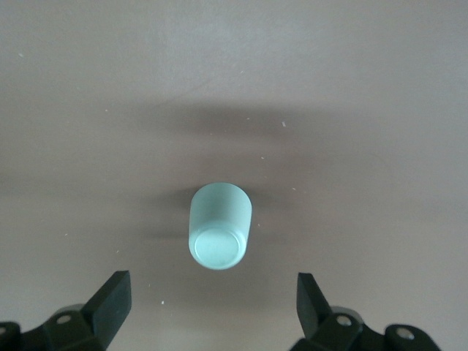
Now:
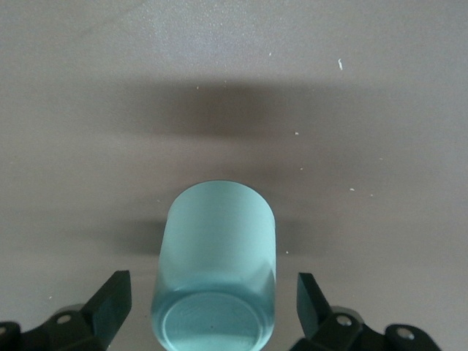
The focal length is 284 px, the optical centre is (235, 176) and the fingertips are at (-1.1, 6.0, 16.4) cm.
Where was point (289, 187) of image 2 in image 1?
[264, 187]
